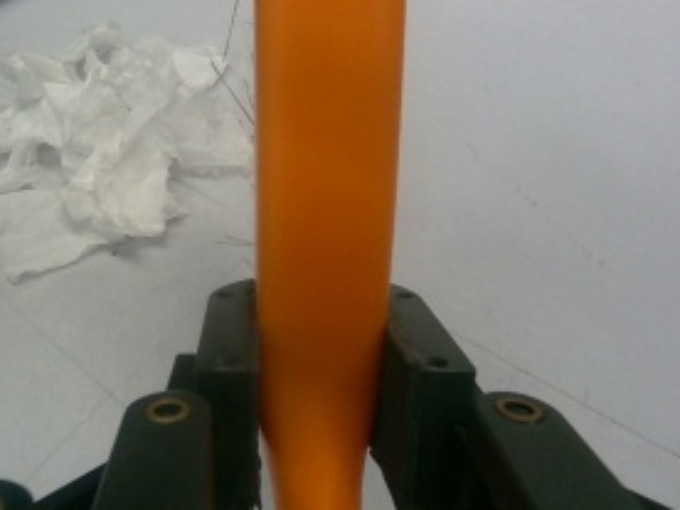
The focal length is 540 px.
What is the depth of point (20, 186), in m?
0.268
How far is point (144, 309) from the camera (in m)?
0.214
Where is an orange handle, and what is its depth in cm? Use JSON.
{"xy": [326, 43], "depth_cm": 7.6}
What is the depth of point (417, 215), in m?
0.218
